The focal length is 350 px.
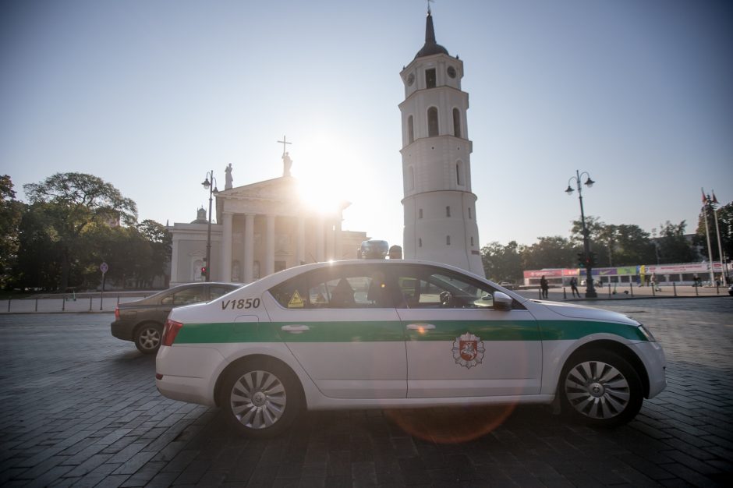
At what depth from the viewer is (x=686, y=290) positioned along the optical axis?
1307 inches

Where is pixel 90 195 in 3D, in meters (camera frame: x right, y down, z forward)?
(-39.93, -7.04, 50.19)

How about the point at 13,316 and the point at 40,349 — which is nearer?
the point at 40,349

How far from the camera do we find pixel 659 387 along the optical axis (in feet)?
11.3

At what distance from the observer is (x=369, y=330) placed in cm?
332

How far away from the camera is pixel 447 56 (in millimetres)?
40000

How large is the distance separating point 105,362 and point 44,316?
53.3ft

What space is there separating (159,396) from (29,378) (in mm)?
2957

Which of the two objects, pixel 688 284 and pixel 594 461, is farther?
pixel 688 284

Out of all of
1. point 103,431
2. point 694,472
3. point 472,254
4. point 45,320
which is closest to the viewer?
point 694,472

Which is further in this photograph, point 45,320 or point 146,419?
point 45,320

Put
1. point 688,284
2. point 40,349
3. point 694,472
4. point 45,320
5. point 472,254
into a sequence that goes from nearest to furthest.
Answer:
point 694,472
point 40,349
point 45,320
point 472,254
point 688,284

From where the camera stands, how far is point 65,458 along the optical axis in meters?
3.03

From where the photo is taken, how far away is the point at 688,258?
261 ft

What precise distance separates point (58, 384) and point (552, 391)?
6.97m

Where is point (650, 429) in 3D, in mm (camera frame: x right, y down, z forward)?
(2764, 1801, 3379)

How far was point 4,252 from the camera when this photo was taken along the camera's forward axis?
35.2 meters

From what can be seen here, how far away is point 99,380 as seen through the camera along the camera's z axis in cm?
569

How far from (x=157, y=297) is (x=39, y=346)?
4.00 meters

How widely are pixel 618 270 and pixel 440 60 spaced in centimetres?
4864

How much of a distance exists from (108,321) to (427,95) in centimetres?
3651

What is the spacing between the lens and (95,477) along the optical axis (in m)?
2.70

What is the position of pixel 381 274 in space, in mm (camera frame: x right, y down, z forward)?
(163, 321, 3715)
